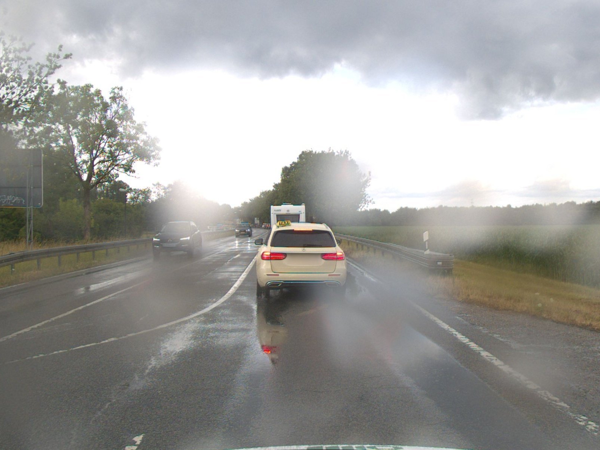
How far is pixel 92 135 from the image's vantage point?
1723 inches

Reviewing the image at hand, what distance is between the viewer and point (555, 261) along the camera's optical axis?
24.2 meters

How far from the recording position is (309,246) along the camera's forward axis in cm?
1155

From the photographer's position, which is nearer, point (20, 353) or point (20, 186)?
point (20, 353)

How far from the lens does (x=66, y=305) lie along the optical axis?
1179 cm

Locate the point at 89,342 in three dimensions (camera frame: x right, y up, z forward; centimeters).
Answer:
(-272, -146, 796)

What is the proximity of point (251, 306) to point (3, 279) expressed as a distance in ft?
33.9

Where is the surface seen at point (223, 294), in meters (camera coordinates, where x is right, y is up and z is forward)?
(-1.60, -1.40, 12.81)

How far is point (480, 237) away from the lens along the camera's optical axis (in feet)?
111

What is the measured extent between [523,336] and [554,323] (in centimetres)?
162

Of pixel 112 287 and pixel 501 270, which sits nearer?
pixel 112 287

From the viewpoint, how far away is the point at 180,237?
30084mm

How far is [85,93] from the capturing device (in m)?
39.6

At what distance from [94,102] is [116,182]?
6922mm

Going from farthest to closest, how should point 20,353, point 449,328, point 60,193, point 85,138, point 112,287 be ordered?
point 60,193 > point 85,138 > point 112,287 > point 449,328 > point 20,353

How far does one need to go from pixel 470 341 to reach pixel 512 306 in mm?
3438

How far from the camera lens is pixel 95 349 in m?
7.50

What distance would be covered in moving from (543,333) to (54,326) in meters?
7.32

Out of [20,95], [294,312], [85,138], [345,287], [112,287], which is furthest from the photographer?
[85,138]

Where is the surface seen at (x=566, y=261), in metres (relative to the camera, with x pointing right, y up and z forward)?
(9.98, -1.32, 22.37)

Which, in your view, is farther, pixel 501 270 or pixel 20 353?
pixel 501 270

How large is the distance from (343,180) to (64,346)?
235 ft

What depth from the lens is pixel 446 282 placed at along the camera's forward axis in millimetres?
13256
